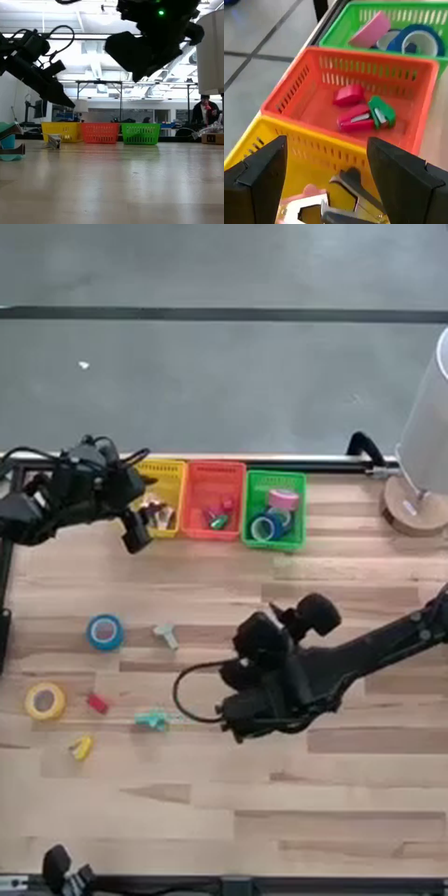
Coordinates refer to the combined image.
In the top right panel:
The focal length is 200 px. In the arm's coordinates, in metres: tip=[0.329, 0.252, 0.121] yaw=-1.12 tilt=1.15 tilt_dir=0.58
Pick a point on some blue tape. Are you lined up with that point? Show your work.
Blue tape: at (417, 38)
Where the gripper would land, going straight down: (351, 203)
Offset right in the image ≈ 0.109 m
Offset up in the image ≈ 0.174 m
Image right, in the arm's axes = (cos(yaw), sin(yaw)) = (cos(-1.12), sin(-1.12)) = (0.436, -0.900)
Image up, in the arm's axes = (-sin(yaw), cos(yaw)) = (0.900, 0.436)
Move = offset right · image right + offset up · image up = 0.109 · (0.436, -0.900) + 0.174 · (0.900, 0.436) = (0.204, -0.022) m
Target = tip + move = (0.329, 0.252) + (0.204, -0.022) = (0.533, 0.230) m
Distance to move = √(0.204² + (-0.022)²) = 0.205 m
Lined up (within 0.02 m)? 0.205 ≥ 0.02, so no
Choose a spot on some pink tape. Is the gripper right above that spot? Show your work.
Pink tape: at (370, 29)
Where the gripper would land, going straight down: (351, 203)
Offset right in the image ≈ 0.059 m
Offset up in the image ≈ 0.206 m
Image right, in the arm's axes = (cos(yaw), sin(yaw)) = (cos(-1.12), sin(-1.12)) = (0.436, -0.900)
Image up, in the arm's axes = (-sin(yaw), cos(yaw)) = (0.900, 0.436)
Move = offset right · image right + offset up · image up = 0.059 · (0.436, -0.900) + 0.206 · (0.900, 0.436) = (0.211, 0.037) m
Target = tip + move = (0.329, 0.252) + (0.211, 0.037) = (0.540, 0.289) m
Distance to move = √(0.211² + 0.037²) = 0.214 m
Lined up (within 0.02 m)? 0.214 ≥ 0.02, so no
